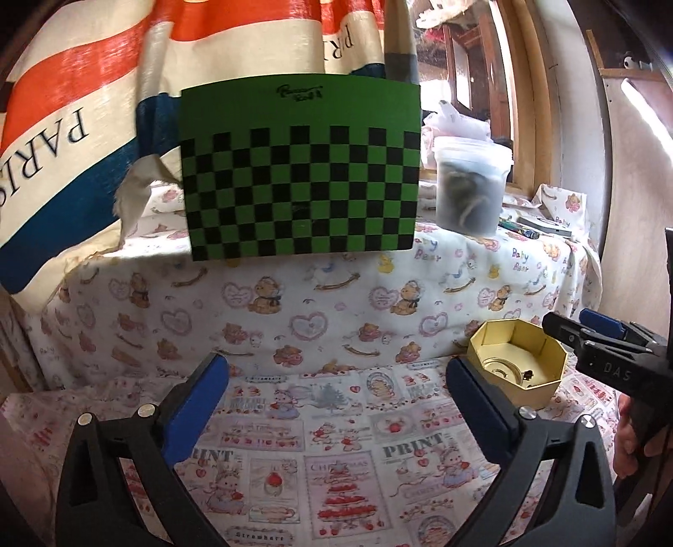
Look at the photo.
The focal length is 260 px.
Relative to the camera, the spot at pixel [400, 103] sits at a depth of 146 mm.
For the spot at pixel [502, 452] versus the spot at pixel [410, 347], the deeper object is the spot at pixel [410, 347].
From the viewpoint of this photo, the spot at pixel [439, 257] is 229 mm away.
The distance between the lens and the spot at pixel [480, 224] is 243 mm.
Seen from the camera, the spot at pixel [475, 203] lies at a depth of 234 mm.
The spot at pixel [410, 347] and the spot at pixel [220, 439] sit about 214 mm from each other.
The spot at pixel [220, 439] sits 175 mm from the camera.
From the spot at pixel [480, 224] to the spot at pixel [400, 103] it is 160 mm.
